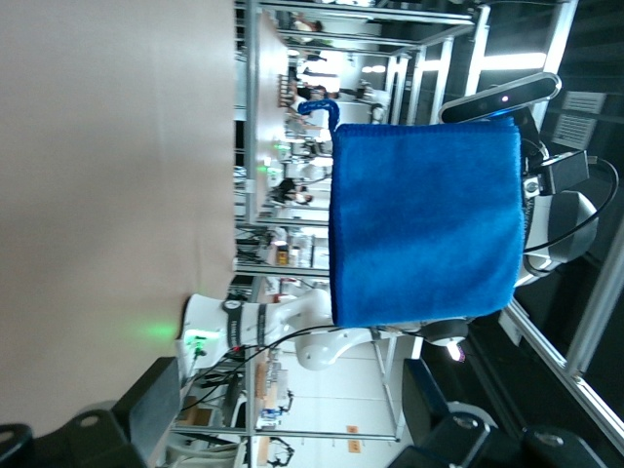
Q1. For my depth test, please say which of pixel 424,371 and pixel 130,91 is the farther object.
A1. pixel 130,91

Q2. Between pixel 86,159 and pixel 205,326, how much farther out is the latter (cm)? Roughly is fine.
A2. 44

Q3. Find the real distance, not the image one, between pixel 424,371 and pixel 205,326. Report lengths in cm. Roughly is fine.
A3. 87

